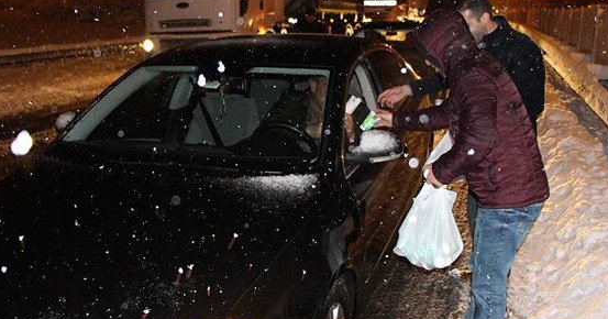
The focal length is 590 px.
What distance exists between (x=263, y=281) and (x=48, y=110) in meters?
8.94

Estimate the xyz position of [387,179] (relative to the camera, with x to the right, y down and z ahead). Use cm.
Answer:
(52, 13, 364)

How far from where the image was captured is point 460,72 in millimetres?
2568

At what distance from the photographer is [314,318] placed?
7.99ft

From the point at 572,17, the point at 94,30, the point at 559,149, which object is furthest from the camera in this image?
the point at 94,30

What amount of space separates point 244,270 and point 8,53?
60.5 feet

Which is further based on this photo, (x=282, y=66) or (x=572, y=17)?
(x=572, y=17)

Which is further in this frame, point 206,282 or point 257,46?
point 257,46

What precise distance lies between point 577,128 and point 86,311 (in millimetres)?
6367

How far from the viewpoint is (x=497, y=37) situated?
131 inches

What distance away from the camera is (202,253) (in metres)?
2.37

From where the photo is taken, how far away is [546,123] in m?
7.45

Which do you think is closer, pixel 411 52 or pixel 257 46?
pixel 257 46

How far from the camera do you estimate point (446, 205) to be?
3060mm

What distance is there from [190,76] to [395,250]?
66.4 inches

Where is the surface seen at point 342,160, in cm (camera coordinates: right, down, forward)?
(20, 0, 307)

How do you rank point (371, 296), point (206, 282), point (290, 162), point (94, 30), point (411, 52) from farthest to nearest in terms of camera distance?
point (94, 30)
point (411, 52)
point (371, 296)
point (290, 162)
point (206, 282)

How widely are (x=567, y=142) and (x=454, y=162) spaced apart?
4249 mm

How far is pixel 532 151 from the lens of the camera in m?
2.71

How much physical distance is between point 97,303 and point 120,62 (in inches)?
638

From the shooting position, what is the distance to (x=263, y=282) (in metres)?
2.24

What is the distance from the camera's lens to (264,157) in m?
3.12

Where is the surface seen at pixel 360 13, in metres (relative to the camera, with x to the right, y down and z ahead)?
(2.33, -6.04, 24.47)
